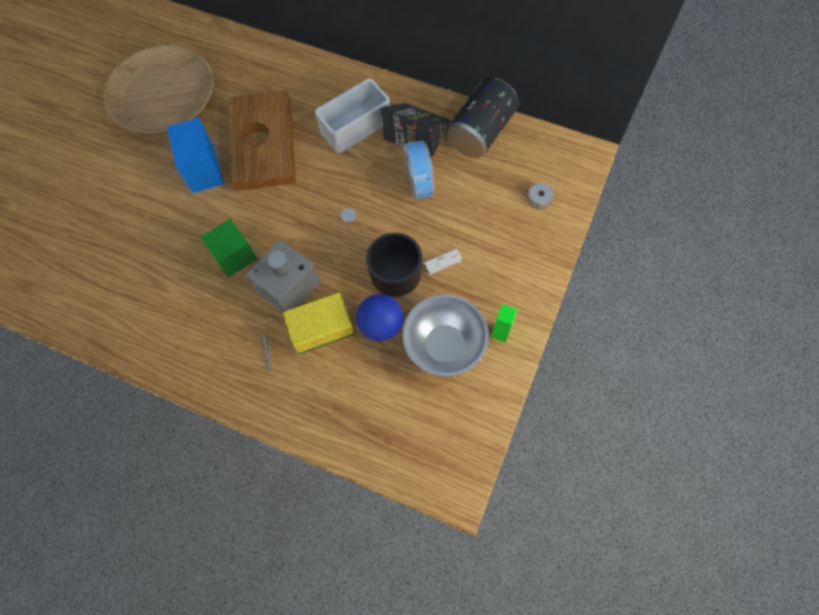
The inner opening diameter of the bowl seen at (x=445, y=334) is 11.0 centimeters.
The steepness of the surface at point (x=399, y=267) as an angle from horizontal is 0°.
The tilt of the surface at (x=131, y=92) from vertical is 88°.
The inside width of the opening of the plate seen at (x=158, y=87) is 17.9 centimeters.
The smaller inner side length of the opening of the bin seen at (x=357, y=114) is 5.0 centimeters.
